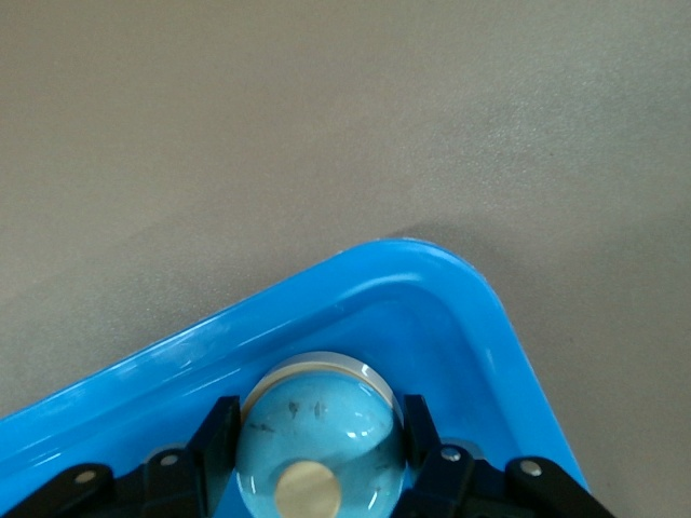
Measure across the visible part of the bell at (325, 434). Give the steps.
Real size: about 5.2 cm
Edge pixels: (240, 434), (402, 434)
Apparent size = 402 - 240 = 162 px
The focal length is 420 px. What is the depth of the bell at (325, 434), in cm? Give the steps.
Depth = focal length * real size / apparent size = 420 * 5.2 / 162 = 13.5 cm
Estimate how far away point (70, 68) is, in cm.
16.8
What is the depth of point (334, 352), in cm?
16.1
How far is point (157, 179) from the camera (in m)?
0.169
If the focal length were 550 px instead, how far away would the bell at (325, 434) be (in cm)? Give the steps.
Depth = focal length * real size / apparent size = 550 * 5.2 / 162 = 17.7 cm
